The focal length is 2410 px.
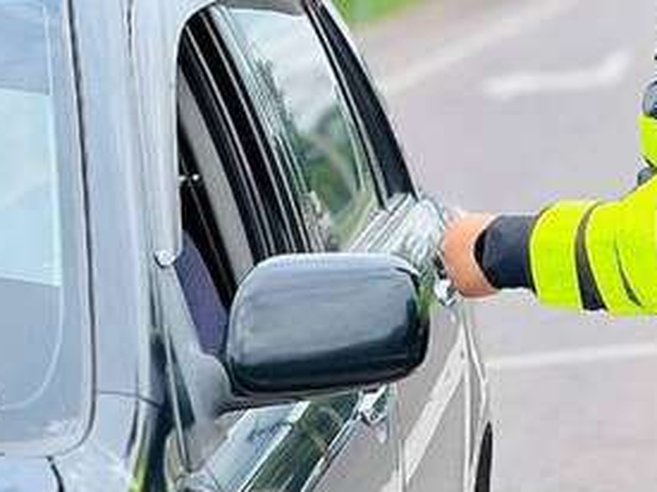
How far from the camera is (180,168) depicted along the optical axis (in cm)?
340

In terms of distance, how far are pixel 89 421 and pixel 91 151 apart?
0.45 metres

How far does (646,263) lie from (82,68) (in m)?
0.79

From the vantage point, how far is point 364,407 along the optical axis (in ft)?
11.2

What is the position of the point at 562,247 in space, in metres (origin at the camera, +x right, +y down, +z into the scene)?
(0.32, 0.00, 3.26)

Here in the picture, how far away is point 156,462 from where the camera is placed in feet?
8.53

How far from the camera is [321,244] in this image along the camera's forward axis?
12.4 feet

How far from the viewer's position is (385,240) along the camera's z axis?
425 centimetres

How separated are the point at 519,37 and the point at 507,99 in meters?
6.02

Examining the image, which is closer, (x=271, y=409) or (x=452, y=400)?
(x=271, y=409)

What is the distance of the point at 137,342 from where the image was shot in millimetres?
2728

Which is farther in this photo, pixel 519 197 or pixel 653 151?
pixel 519 197

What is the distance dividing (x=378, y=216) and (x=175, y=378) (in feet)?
5.51

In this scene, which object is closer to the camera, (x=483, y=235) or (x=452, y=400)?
(x=483, y=235)

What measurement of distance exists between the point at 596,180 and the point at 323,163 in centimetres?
969

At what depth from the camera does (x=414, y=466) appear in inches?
148

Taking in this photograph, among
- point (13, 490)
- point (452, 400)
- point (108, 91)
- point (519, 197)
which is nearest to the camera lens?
point (13, 490)

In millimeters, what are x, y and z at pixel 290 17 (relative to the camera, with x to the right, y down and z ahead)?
(-68, -409, 4328)

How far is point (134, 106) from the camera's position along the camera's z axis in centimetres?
302

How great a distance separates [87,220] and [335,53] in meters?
1.77

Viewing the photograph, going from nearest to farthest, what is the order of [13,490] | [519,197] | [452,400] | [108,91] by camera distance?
[13,490], [108,91], [452,400], [519,197]

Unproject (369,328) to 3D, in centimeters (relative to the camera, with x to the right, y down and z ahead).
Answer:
(5, 10, 281)

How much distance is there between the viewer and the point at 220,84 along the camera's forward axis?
3.64 metres
